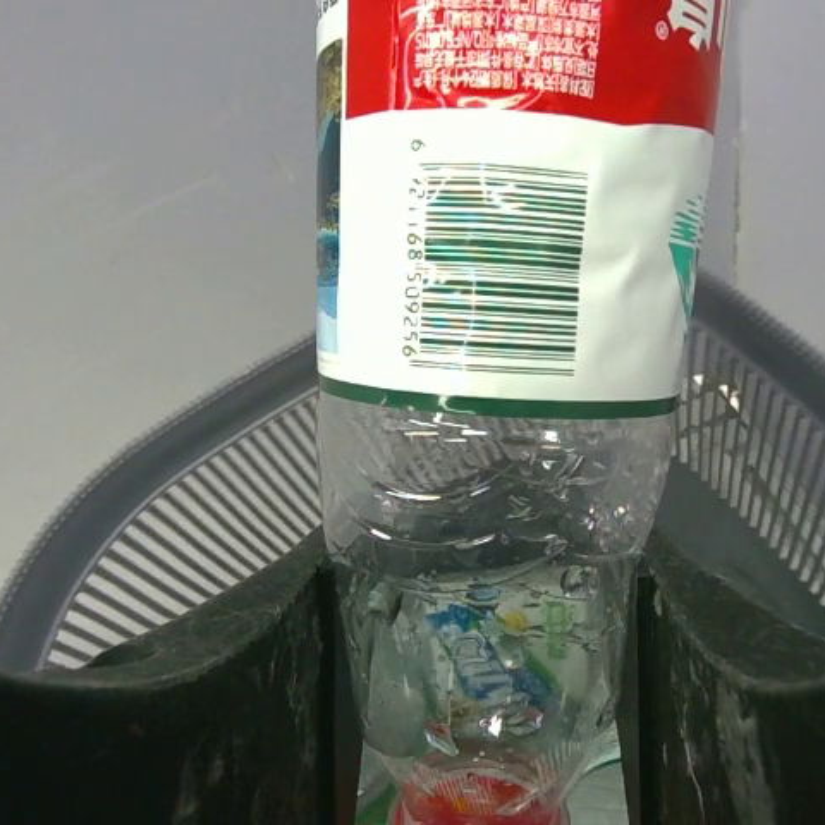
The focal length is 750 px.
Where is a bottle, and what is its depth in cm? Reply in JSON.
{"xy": [516, 110], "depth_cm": 8.9}
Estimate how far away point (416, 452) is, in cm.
10.0
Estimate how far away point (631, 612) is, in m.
0.105
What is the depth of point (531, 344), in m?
0.096
